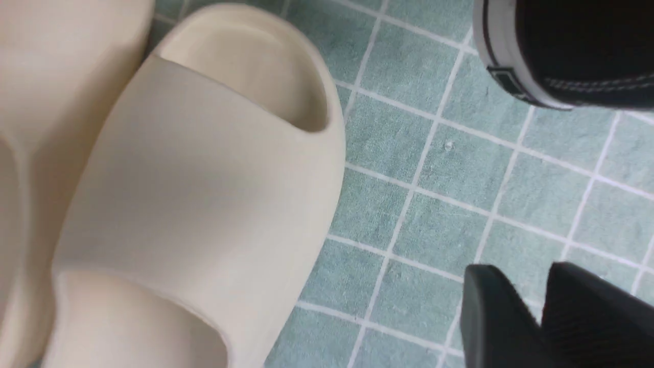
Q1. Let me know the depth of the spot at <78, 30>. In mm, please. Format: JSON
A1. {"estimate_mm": 186}

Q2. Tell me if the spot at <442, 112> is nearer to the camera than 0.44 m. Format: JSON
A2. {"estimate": true}

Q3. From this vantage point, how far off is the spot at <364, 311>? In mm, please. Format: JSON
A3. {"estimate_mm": 257}

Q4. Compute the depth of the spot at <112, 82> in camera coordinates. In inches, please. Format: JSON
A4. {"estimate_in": 8.3}

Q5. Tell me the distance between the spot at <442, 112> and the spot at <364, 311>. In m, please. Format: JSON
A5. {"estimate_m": 0.117}

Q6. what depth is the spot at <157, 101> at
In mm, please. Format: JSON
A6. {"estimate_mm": 186}

